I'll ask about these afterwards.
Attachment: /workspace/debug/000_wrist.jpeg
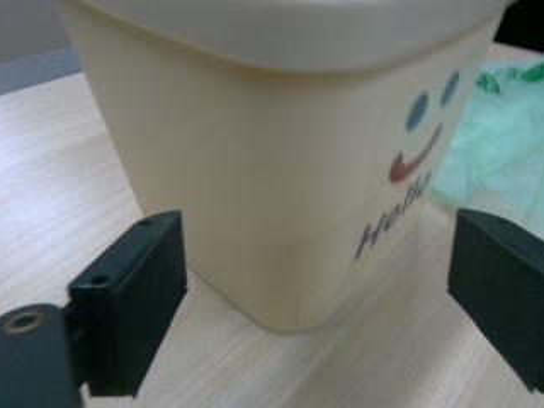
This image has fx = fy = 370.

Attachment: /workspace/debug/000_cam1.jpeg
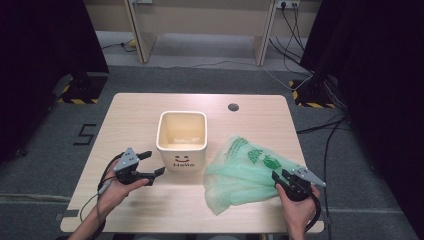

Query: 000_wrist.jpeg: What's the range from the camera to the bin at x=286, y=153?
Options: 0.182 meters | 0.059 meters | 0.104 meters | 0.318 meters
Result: 0.104 meters
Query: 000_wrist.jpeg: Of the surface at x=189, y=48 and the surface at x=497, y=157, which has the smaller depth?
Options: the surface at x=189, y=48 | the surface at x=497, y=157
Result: the surface at x=189, y=48
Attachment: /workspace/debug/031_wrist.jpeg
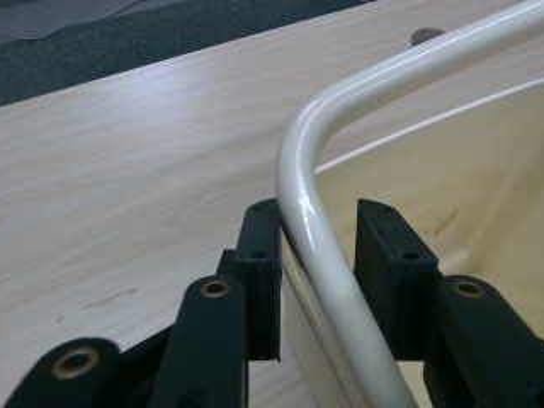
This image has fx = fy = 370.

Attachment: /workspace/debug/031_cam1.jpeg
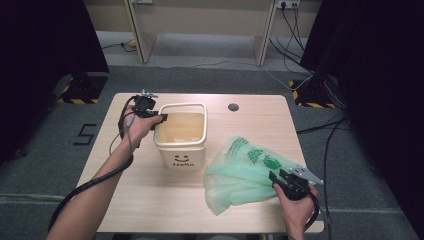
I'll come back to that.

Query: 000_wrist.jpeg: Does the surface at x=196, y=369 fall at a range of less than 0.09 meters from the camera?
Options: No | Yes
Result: No
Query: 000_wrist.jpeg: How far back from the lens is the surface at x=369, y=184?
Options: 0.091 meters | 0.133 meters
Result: 0.133 meters
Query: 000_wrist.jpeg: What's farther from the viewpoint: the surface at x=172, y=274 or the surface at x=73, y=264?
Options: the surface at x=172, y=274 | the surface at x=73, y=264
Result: the surface at x=73, y=264
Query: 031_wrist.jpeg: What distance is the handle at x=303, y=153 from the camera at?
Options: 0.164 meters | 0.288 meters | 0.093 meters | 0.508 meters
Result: 0.093 meters
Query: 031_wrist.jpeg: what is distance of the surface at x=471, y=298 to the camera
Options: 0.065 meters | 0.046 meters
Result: 0.065 meters
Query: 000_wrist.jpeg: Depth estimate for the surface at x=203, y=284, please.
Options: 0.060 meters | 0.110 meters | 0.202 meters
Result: 0.202 meters
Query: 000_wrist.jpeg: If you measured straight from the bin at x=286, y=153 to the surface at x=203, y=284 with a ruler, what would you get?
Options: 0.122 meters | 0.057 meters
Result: 0.122 meters
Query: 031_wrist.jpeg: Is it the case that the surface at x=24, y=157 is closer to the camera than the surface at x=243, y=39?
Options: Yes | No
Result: Yes
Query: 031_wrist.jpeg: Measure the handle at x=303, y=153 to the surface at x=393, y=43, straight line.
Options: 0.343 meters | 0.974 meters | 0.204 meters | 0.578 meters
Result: 0.343 meters
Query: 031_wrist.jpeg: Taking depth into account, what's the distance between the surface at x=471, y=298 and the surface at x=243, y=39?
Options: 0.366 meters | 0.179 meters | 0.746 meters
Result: 0.366 meters
